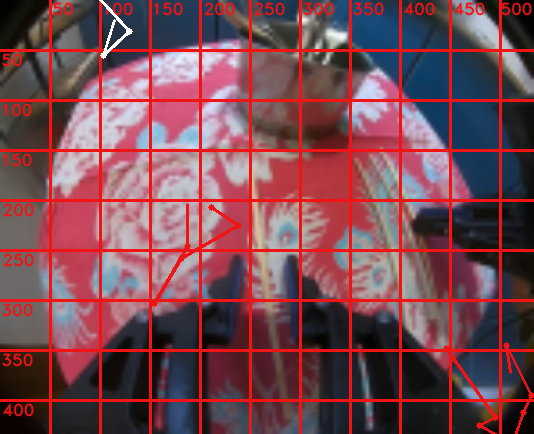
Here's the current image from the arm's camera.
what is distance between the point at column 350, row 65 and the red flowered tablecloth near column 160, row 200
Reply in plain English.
Roughly 8.5 inches.
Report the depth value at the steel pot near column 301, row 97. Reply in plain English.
It's roughly 5.2 inches from the lens.
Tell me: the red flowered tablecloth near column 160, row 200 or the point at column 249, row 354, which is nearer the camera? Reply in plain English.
The point at column 249, row 354, by the look of it.
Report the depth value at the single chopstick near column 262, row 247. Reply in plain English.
5.3 inches.
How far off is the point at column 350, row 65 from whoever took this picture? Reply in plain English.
Maybe 6.1 inches.
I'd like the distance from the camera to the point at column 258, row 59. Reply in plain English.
It's roughly 4.5 inches from the lens.
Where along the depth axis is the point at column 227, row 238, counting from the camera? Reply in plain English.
Close to 5.3 inches.
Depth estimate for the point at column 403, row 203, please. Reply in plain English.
The depth is 6.5 inches.
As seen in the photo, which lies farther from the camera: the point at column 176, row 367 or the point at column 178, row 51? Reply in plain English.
The point at column 178, row 51 is the farther one.
